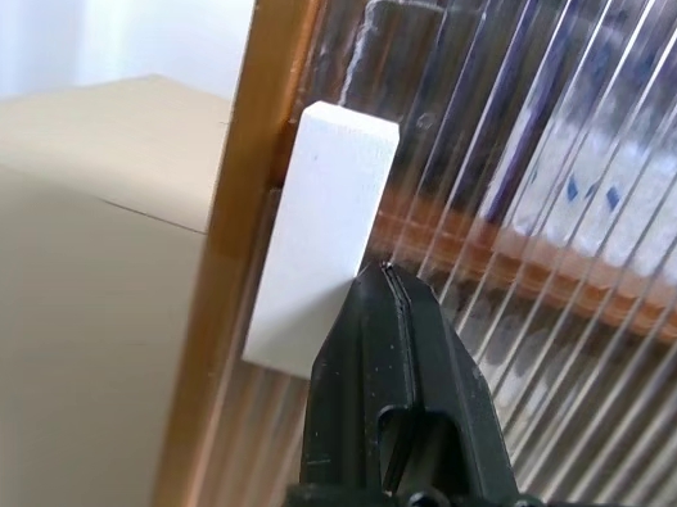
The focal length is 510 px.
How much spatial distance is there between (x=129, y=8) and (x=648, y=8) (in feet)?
2.64

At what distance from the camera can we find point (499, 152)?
0.10m

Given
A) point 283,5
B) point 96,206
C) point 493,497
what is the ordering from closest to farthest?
point 493,497 → point 283,5 → point 96,206

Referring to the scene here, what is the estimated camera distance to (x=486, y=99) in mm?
100

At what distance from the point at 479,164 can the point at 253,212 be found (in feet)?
0.16

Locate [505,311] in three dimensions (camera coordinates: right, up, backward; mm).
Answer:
(38, -13, -115)

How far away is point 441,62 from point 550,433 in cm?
9.4

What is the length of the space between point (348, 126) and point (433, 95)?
0.02 m

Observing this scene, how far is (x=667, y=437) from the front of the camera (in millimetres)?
125

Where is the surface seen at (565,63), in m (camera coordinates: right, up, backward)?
(0.044, 0.037, -0.096)

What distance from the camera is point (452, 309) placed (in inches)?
4.45

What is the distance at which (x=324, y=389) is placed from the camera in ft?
0.24

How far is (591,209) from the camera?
0.343 feet

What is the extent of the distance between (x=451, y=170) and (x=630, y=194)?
37 mm

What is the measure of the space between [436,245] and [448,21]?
46 millimetres

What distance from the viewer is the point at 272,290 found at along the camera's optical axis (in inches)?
4.04

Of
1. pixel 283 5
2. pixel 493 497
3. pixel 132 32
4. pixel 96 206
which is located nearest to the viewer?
pixel 493 497

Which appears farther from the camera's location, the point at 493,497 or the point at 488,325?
the point at 488,325

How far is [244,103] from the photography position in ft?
0.33

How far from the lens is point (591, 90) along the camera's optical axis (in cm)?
9.6

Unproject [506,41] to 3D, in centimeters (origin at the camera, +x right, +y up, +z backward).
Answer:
(3.3, 4.1, -9.6)

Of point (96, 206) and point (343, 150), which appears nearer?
point (343, 150)

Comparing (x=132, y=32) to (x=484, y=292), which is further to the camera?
(x=132, y=32)
